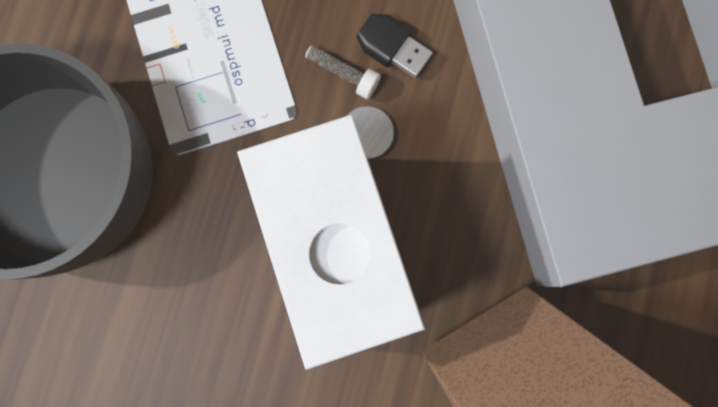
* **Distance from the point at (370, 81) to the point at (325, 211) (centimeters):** 8.3cm
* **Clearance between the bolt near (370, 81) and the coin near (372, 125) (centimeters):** 0.3cm
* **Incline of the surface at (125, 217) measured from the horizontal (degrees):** 88 deg
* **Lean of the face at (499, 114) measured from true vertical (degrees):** 0 deg
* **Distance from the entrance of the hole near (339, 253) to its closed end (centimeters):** 0.5cm
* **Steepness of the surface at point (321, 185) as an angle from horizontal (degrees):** 0 deg
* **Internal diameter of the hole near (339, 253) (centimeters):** 1.8cm
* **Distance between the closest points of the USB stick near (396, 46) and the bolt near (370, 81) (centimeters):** 0.5cm
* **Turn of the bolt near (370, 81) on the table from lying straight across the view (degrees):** 29 deg
